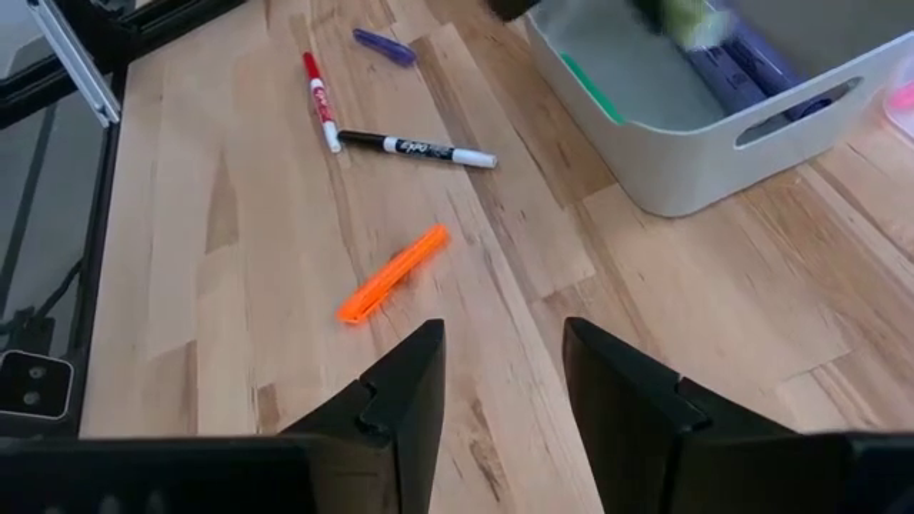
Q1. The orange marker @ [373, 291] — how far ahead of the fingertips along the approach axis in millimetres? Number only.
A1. 167

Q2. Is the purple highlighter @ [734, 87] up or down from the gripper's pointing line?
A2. up

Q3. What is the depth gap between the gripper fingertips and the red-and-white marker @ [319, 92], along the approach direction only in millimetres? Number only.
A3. 329

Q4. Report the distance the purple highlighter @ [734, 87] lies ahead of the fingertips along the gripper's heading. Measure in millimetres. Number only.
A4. 194

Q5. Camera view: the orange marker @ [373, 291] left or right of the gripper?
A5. left

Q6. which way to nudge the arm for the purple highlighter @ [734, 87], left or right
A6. right

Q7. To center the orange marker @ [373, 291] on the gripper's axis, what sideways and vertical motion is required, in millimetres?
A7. 67 left, 66 down

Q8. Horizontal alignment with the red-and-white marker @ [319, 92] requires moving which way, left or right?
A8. left

